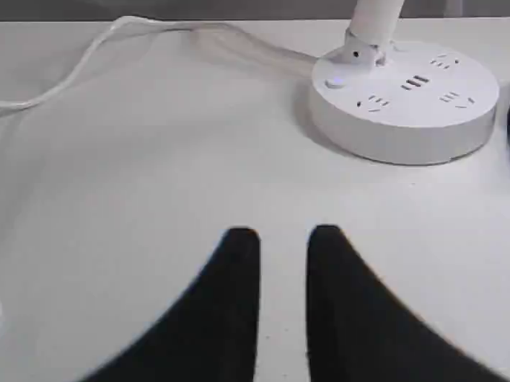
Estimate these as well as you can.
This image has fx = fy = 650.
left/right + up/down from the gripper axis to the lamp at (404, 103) Right 9.4 centimetres, then down 8.0 centimetres
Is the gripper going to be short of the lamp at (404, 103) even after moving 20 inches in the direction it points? No
